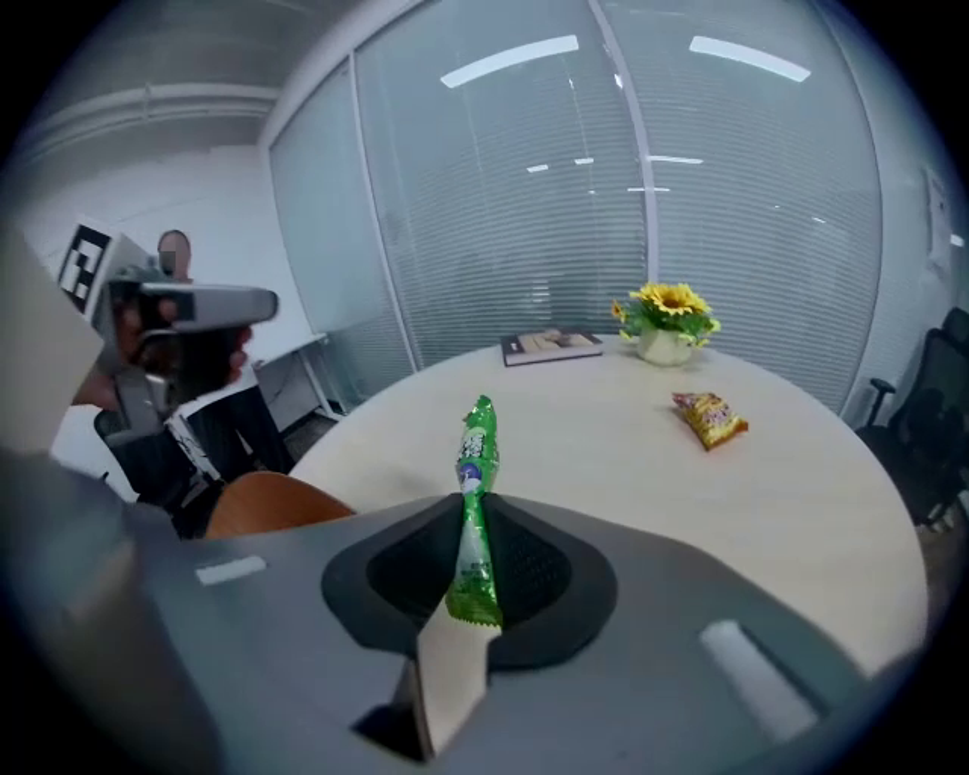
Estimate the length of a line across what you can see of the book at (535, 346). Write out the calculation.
Real size: about 24.3 cm
Endpoints: (501, 351), (598, 339)
Size in the image = sqrt((598 - 501)^2 + (351 - 339)^2) = 98 px
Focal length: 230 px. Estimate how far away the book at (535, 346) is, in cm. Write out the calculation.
Depth = focal length * real size / size in the image = 230 * 24.3 / 98 = 57.0 cm
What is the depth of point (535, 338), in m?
0.593
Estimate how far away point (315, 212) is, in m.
1.008
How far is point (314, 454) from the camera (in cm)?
34.0
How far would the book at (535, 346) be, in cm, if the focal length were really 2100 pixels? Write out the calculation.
Depth = focal length * real size / size in the image = 2100 * 24.3 / 98 = 520.7 cm
